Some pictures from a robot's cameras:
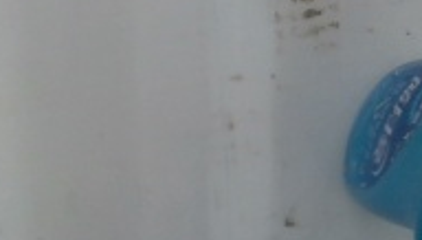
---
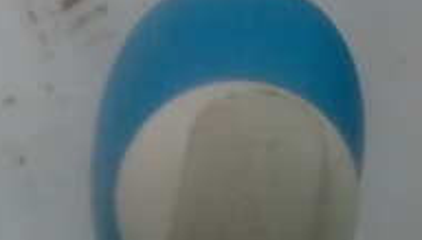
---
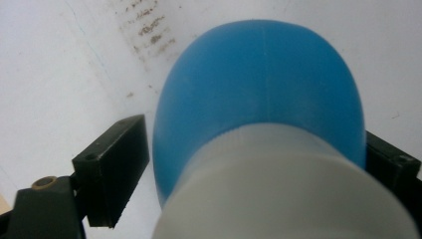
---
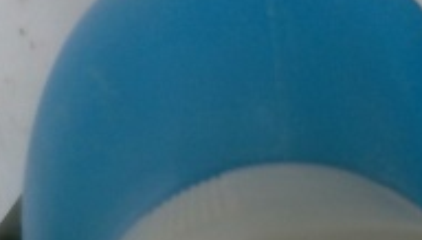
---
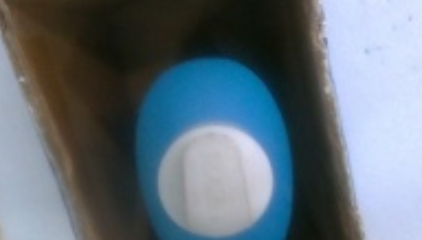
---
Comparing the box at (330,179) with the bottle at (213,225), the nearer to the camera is the bottle.
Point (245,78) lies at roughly 159 mm from the camera.
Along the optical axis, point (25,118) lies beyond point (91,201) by 150 mm.
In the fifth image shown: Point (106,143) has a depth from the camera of 223 mm.
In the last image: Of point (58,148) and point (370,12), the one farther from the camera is point (370,12).
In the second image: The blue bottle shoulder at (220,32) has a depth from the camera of 243 mm.
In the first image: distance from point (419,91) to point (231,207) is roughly 146 mm
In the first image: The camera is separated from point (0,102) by 337 mm.
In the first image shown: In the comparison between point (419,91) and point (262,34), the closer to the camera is point (419,91).
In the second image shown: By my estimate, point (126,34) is 244 mm from the camera.
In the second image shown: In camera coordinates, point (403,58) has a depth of 249 mm.
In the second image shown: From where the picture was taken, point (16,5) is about 242 mm away.
